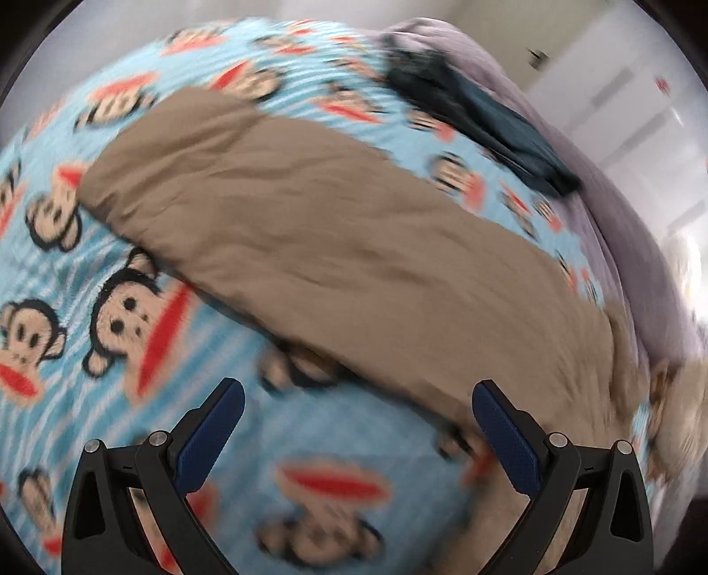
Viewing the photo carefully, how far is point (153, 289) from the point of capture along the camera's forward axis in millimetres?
123

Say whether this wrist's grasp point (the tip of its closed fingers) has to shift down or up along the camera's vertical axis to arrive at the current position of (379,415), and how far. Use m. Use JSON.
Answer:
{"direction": "down", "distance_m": 0.032}

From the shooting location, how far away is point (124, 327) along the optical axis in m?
0.11

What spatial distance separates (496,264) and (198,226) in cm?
20.5

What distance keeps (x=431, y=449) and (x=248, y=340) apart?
0.13m

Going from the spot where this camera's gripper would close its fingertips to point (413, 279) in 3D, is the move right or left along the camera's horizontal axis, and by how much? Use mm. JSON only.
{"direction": "right", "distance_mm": 35}

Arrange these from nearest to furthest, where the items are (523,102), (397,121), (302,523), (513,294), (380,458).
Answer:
(302,523), (380,458), (513,294), (397,121), (523,102)

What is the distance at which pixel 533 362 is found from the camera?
6.41 inches

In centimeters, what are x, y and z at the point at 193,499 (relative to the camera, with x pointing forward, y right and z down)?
(9.2, -8.2, 10.2)

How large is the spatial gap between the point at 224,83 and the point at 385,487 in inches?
14.04

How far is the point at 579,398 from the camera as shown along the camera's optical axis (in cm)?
17.5

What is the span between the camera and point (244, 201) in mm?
143

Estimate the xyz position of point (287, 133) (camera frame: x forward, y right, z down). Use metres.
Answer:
(0.172, -0.050, -0.124)

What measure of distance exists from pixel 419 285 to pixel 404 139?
0.593ft

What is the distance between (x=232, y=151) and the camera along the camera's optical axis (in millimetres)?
151

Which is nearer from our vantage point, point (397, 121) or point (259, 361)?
point (259, 361)

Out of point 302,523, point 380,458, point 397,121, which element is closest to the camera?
point 302,523

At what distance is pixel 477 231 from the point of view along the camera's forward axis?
19.9cm

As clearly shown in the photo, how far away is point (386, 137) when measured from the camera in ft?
0.78

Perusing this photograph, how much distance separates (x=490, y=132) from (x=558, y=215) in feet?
0.66

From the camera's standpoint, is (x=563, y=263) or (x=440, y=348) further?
(x=563, y=263)

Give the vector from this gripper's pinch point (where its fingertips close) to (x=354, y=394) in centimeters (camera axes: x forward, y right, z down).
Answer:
(1.5, 0.0, 1.8)

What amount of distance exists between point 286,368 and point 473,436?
0.13 metres

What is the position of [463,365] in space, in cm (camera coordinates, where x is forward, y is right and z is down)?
(15.0, 6.4, 3.9)

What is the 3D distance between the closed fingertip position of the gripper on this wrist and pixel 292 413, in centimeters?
4.1

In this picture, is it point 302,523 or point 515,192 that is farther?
point 515,192

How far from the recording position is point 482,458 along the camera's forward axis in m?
0.16
